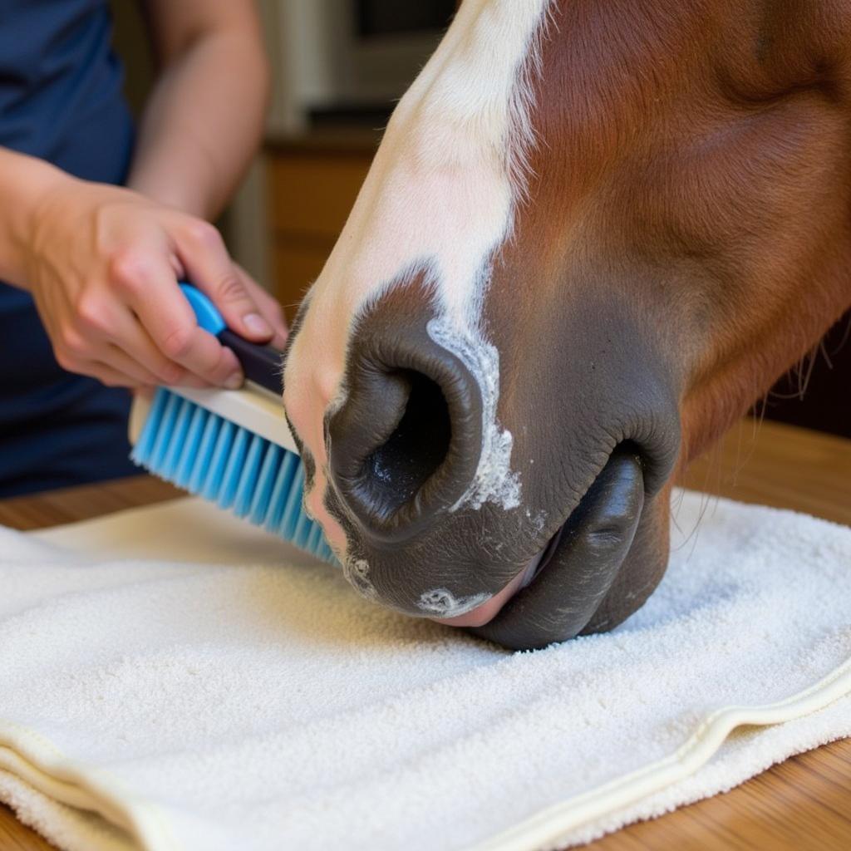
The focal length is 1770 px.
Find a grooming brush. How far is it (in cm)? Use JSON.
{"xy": [229, 439], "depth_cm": 74.1}
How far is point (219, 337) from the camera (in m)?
0.729
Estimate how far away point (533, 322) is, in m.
0.567
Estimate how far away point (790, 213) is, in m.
0.603
